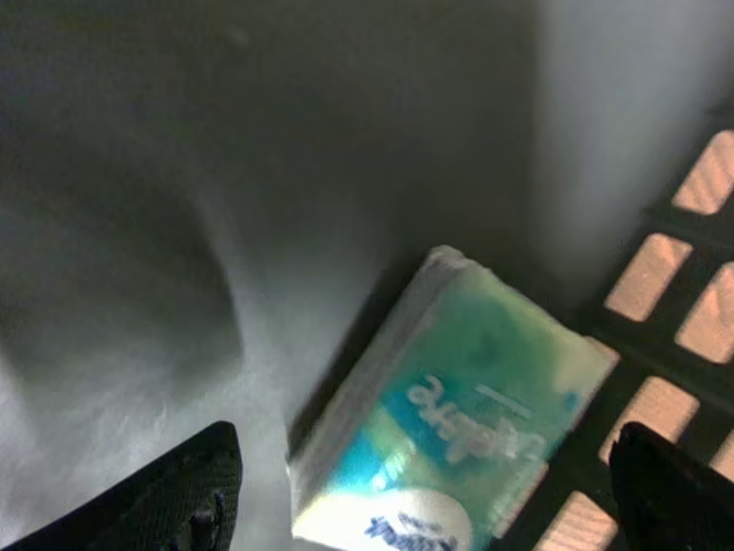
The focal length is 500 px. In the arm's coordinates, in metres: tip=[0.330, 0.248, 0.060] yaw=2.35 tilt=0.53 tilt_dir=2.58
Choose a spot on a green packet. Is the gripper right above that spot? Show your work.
Green packet: pixel (457, 404)
Going straight down, the gripper lands at: (370, 395)
Offset right in the image ≈ 0.018 m
Offset up in the image ≈ -0.003 m
Image right, in the arm's axes = (cos(yaw), sin(yaw)) = (cos(2.35), sin(2.35)) = (-0.703, 0.711)
Image up, in the arm's axes = (-sin(yaw), cos(yaw)) = (-0.711, -0.703)
Move = offset right × image right + offset up × image up = 0.018 × (-0.703, 0.711) + (-0.003) × (-0.711, -0.703) = (-0.011, 0.015) m
Target = tip + move = (0.330, 0.248) + (-0.011, 0.015) = (0.319, 0.263) m
Distance to move = √((-0.011)² + 0.015²) = 0.019 m
Lined up (within 0.02 m)? 0.019 < 0.02, so yes
